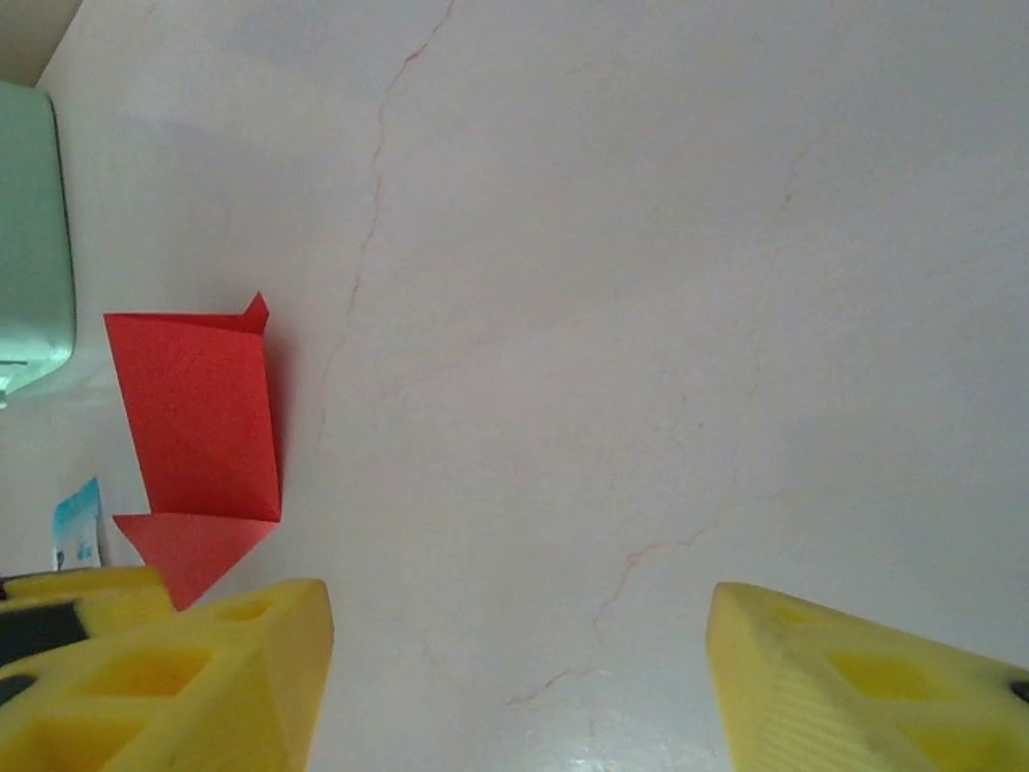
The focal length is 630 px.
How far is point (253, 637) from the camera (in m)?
0.072
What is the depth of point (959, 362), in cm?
15.0
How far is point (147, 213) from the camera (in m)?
0.401
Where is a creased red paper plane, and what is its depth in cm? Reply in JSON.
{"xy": [190, 369], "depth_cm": 30.0}
